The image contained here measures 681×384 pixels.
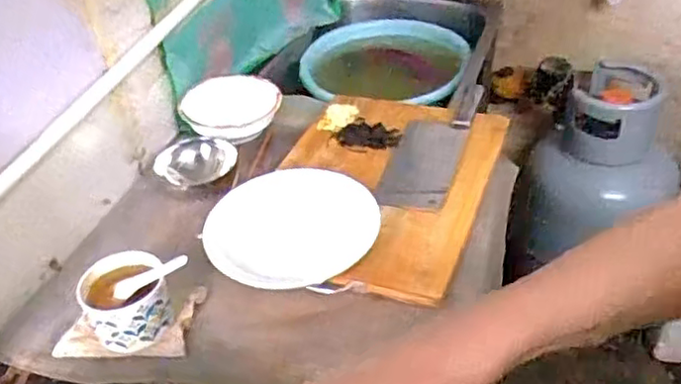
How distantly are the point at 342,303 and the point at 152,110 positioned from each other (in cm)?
42.0

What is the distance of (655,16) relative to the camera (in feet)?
5.018

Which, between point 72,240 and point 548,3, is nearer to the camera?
point 72,240

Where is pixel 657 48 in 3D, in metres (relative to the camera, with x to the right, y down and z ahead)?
(0.764, -0.347, 1.592)

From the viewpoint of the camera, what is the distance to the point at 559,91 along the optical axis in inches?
55.83

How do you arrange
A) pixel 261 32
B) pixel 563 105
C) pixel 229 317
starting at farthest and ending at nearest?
pixel 563 105
pixel 261 32
pixel 229 317

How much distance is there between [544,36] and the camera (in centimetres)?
160.4

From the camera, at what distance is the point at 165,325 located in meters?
0.715

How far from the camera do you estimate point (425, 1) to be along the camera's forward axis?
4.685 ft

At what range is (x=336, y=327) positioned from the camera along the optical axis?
70.6cm

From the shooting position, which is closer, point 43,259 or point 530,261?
point 43,259

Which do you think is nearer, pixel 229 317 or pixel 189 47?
pixel 229 317

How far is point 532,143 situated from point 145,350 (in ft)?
3.341

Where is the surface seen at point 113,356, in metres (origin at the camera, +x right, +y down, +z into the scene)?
(-0.240, 0.174, 0.699)

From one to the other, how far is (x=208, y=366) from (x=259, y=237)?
6.35 inches

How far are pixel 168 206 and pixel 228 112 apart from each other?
198 mm

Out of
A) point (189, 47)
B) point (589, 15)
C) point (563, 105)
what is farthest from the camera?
point (589, 15)

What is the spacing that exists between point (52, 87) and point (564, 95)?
1.020 m

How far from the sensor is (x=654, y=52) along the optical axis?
1607mm

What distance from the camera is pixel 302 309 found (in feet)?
2.392

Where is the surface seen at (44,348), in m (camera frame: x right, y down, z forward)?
(-0.316, 0.167, 0.705)

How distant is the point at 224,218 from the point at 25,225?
0.255m

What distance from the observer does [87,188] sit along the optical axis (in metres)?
0.877
